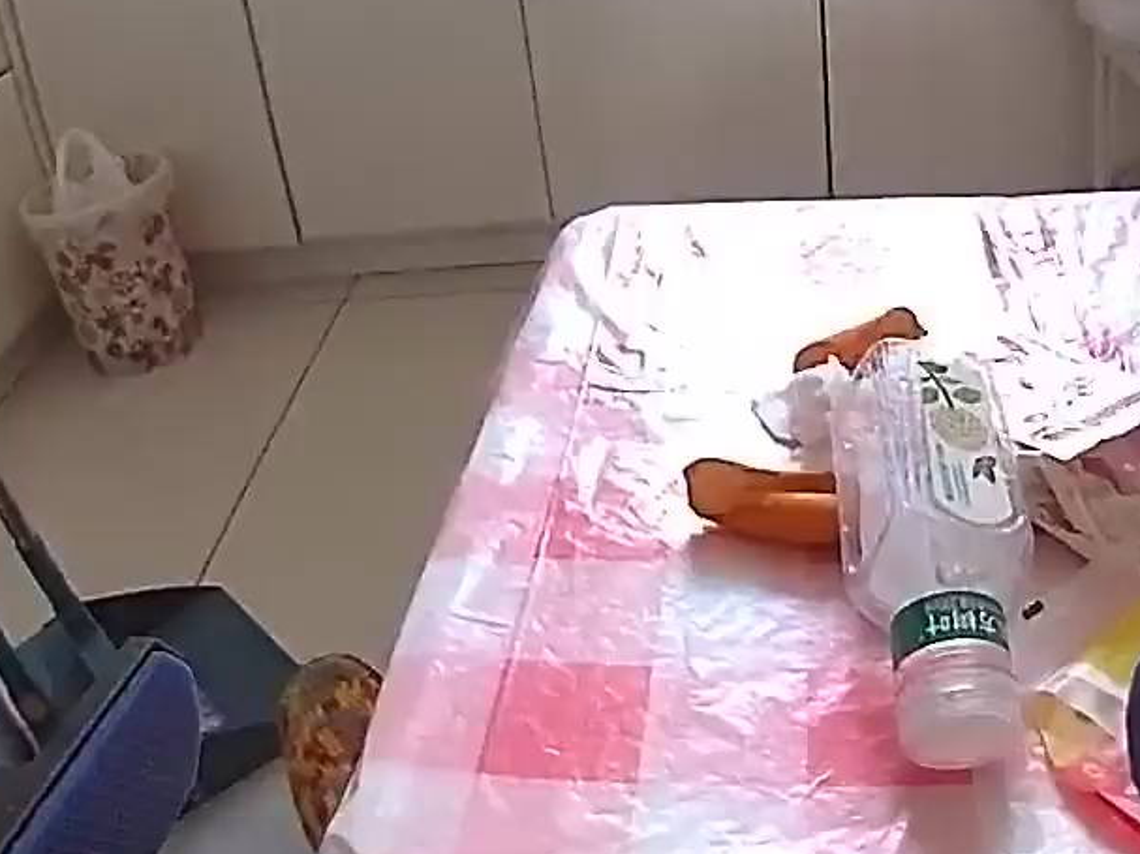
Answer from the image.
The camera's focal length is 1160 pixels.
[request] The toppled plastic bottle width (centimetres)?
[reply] ~6.7 cm
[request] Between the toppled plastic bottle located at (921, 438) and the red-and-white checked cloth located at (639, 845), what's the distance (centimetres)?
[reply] ~17.4 cm
